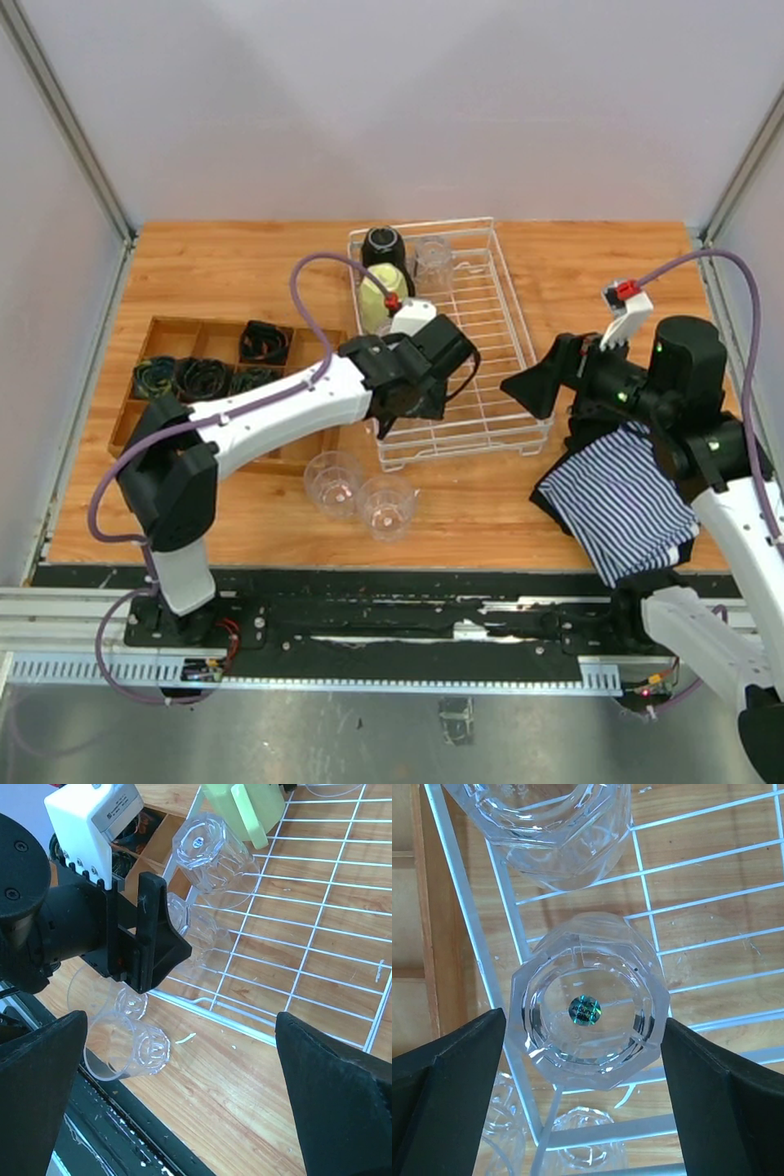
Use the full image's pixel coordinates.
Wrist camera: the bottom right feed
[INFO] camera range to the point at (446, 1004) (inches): 9.3
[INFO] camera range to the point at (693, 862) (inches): 9.4
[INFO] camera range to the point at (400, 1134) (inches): 2.6
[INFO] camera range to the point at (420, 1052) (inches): 3.6
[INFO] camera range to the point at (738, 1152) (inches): 2.9
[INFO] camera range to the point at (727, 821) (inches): 9.1
